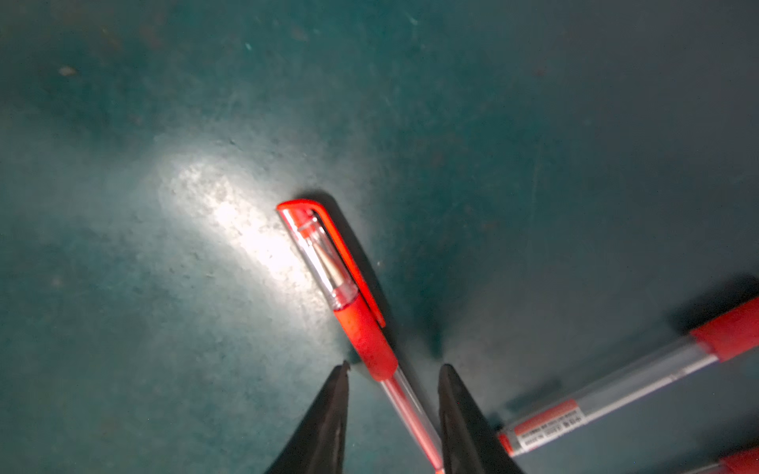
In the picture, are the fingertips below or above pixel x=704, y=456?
Above.
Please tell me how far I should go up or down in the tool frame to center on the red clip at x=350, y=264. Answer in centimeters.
Up: 3.8 cm.
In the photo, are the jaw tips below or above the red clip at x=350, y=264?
Below.
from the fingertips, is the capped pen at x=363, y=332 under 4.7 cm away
Yes.
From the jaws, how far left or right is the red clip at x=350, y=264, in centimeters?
Left: 1.3 cm.
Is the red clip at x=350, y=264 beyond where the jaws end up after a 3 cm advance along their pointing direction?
No.
